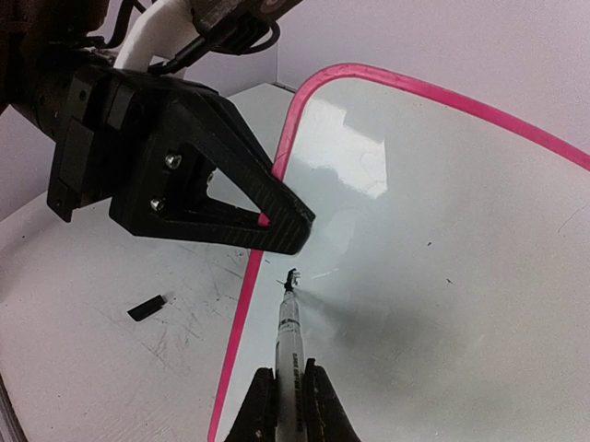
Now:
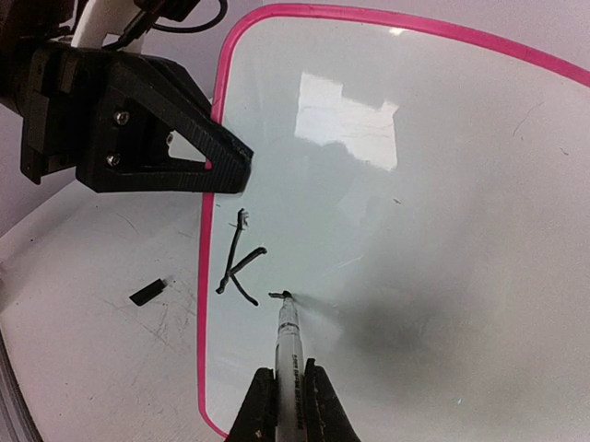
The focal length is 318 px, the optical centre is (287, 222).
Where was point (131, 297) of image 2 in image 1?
[129, 312]
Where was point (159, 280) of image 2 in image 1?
[158, 296]
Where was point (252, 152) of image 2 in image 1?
[314, 215]
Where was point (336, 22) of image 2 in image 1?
[422, 99]
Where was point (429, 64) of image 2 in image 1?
[502, 161]
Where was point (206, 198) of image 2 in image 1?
[254, 252]
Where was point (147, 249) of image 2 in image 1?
[146, 261]
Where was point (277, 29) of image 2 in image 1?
[358, 92]
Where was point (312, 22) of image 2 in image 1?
[397, 93]
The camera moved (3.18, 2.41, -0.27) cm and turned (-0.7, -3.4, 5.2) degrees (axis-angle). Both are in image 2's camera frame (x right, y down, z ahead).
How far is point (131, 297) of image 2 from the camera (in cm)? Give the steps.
Match in image 1: (129, 312)
Lens distortion: too large to triangulate
Depth by eye ~ 32.2 cm
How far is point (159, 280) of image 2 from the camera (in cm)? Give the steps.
Match in image 1: (158, 296)
Lens distortion: too large to triangulate
Depth by eye ~ 33.9 cm
